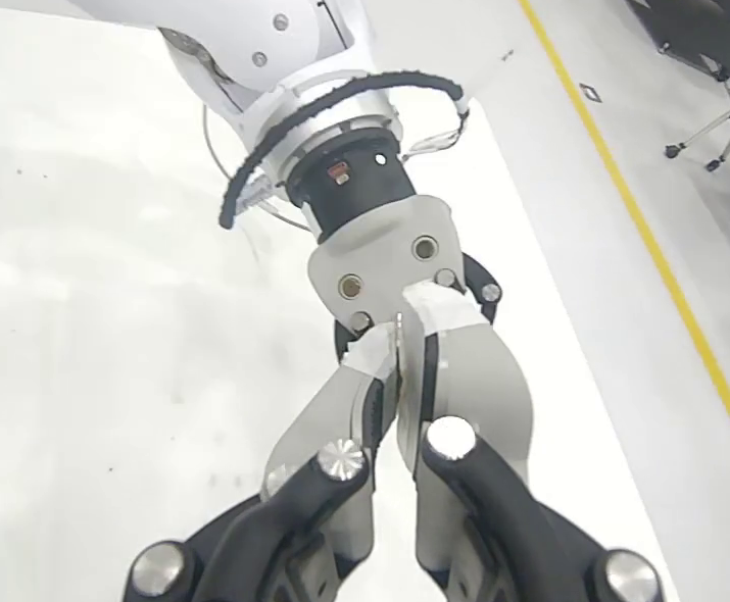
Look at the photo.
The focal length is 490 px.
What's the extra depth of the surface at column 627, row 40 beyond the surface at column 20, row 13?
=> approximately 2.82 m
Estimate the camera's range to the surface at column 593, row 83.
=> approximately 2.67 m
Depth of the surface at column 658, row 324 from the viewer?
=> approximately 1.80 m
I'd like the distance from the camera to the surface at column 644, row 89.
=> approximately 2.94 m
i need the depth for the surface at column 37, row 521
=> approximately 0.28 m
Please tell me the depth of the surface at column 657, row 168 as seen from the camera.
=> approximately 2.45 m
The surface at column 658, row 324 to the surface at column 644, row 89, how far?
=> approximately 1.89 m
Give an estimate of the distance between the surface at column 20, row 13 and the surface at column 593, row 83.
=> approximately 2.87 m
